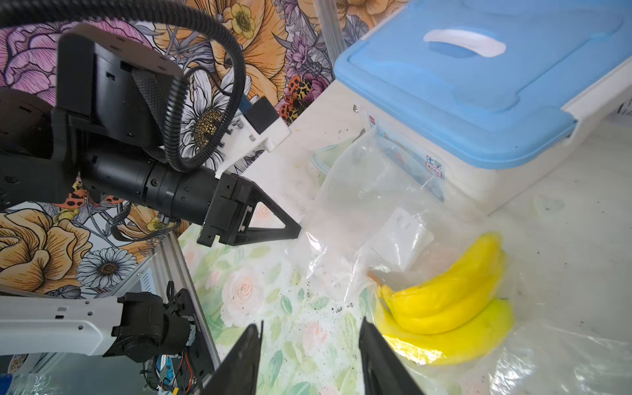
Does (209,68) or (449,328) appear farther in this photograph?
(209,68)

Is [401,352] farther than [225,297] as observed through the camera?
No

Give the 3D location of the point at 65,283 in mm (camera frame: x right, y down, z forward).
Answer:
(-605, 177, 545)

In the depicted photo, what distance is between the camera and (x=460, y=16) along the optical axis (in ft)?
1.025

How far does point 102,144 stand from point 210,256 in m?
0.381

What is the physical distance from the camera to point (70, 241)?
20.25 inches

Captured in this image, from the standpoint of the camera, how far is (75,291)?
0.565 meters

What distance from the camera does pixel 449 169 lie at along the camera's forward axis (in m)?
0.280

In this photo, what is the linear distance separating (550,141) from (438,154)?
0.100m

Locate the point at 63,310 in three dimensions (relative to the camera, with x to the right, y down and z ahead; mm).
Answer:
(-339, 133, 303)

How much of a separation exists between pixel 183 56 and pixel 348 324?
601 mm

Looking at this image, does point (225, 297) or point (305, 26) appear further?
point (305, 26)

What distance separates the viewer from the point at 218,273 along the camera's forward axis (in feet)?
1.644

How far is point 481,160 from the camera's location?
0.211 m

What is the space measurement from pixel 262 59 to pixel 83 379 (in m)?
0.836

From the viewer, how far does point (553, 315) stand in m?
0.262

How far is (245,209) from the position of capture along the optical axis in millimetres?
244
